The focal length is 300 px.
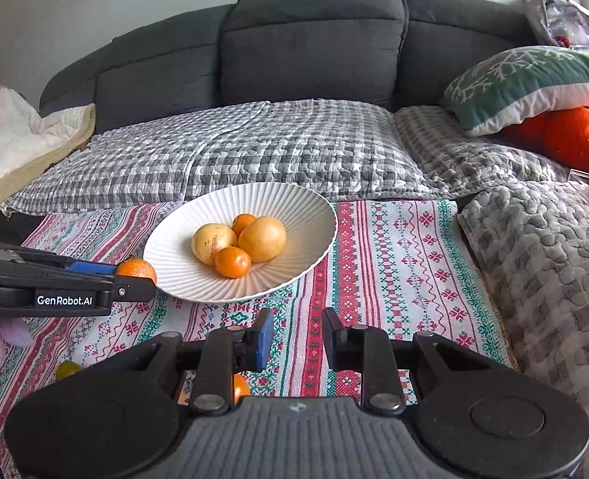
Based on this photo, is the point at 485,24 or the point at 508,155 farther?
the point at 485,24

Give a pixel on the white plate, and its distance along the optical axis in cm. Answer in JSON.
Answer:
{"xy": [311, 213], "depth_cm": 33.5}

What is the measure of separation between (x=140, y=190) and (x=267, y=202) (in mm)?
243

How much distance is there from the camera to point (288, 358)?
22.3 cm

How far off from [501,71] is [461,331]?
42.4cm

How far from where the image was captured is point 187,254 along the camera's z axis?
0.321 metres

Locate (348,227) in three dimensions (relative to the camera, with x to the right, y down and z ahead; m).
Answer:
(0.063, -0.014, 0.346)

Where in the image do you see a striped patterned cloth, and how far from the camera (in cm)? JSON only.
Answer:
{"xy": [400, 253], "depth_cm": 30.3}

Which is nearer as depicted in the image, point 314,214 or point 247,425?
point 247,425

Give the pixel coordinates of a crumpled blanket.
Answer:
(22, 141)

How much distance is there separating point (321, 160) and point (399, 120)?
419mm

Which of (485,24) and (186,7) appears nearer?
(485,24)

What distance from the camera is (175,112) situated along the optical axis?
89.7cm

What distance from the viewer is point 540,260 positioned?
204mm

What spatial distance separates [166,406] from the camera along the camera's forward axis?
51 mm

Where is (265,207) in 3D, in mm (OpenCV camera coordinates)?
(-36, -40, 374)

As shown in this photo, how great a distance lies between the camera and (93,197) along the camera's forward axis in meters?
0.481

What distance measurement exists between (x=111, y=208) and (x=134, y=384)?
51.2 cm

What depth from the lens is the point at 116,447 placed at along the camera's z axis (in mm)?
37

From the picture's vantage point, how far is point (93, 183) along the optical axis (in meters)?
0.492
